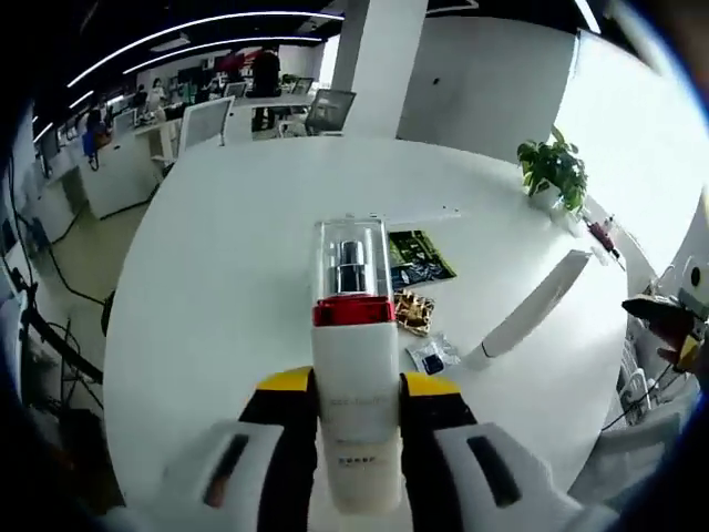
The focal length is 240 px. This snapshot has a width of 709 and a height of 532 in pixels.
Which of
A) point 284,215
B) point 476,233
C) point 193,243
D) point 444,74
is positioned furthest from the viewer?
point 444,74

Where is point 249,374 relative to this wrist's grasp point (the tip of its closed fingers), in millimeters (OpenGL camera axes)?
(-111, -62, -82)

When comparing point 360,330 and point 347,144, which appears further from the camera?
point 347,144

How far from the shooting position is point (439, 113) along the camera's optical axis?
258.7 cm

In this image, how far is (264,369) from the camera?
8.41 inches

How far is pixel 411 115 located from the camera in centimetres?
302.2

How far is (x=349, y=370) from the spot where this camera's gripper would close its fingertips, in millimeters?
35

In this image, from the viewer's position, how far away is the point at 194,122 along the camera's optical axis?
3.071 feet

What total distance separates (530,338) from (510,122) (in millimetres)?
2649

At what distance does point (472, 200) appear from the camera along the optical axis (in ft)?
1.961

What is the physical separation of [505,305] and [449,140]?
3.034m

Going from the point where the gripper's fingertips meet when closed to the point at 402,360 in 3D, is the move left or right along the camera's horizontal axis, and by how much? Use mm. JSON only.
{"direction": "right", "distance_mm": 52}

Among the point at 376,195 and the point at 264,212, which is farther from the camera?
the point at 376,195

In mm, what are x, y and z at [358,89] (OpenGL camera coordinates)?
(-6, 1971, -2062)

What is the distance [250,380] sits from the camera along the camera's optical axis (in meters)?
0.202

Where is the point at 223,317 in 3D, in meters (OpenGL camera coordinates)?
(-0.165, -0.062, -0.246)

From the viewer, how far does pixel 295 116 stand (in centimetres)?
260.2

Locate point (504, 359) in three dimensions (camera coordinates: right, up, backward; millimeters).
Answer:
(199, -127, -255)

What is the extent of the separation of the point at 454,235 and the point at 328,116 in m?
1.812

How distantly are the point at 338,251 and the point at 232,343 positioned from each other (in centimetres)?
19.8

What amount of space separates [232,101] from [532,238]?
1.785 metres

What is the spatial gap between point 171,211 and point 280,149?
16.45 inches

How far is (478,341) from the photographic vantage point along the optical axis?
0.896 ft

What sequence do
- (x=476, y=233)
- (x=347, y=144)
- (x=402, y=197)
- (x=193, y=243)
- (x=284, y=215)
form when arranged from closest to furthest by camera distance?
1. (x=193, y=243)
2. (x=284, y=215)
3. (x=476, y=233)
4. (x=402, y=197)
5. (x=347, y=144)

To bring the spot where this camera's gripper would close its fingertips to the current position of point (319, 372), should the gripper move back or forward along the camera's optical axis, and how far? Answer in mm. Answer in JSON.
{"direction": "back", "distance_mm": 32}

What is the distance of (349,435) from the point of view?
0.275ft
